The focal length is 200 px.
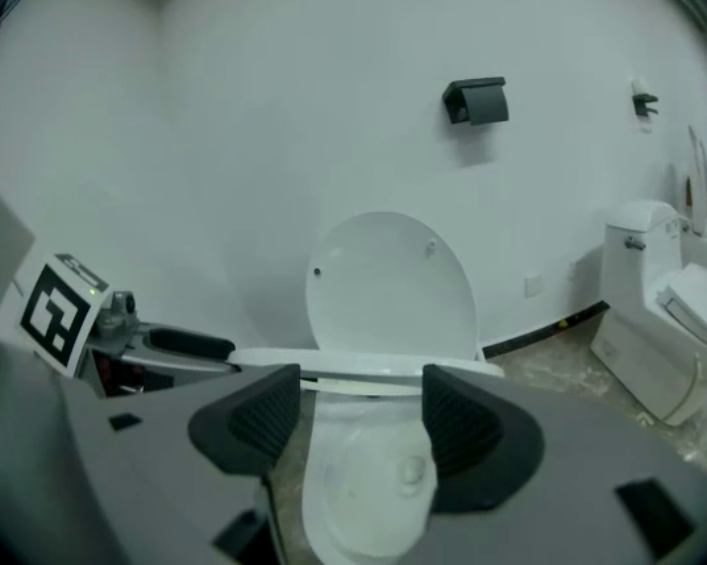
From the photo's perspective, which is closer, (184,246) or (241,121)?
(241,121)

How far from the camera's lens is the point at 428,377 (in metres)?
0.081

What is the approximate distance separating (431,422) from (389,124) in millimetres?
694

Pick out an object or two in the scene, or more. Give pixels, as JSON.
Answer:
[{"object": "toilet seat", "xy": [364, 360]}]

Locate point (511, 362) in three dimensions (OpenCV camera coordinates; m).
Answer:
(0.731, 0.388, 0.752)

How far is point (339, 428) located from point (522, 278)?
2.671 feet

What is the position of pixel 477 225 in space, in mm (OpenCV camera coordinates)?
(422, -189, 593)

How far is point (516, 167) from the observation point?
0.486 m

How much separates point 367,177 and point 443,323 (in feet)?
1.586

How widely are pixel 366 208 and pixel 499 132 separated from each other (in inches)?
20.52

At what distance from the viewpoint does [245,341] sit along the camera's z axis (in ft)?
2.741

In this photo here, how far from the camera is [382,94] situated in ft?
1.496

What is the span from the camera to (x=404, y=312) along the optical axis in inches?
16.05

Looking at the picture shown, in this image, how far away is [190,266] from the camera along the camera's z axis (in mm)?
644

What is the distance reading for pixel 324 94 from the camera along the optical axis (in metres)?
0.472

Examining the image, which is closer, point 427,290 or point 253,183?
point 427,290

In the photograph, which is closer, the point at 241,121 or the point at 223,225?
the point at 241,121

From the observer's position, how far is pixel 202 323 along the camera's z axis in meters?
0.652
